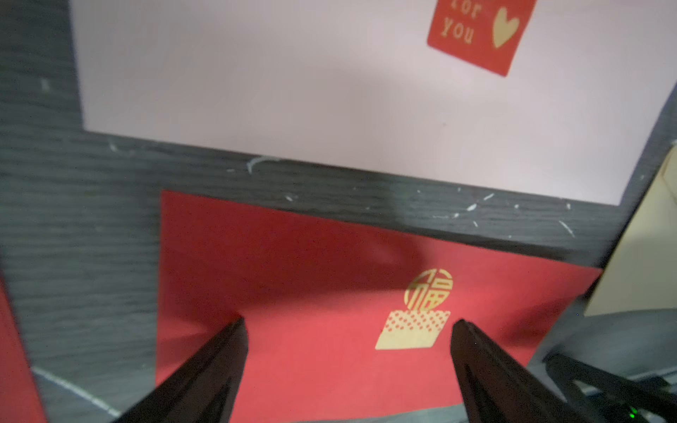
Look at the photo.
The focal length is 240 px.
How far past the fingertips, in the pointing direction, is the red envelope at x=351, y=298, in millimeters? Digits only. 11
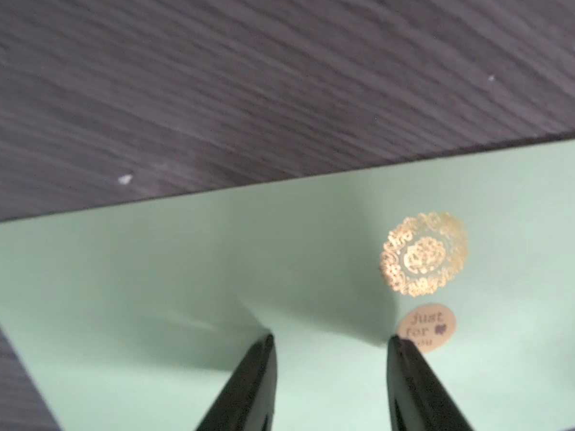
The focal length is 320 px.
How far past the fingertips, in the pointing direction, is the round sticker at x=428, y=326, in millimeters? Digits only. 7
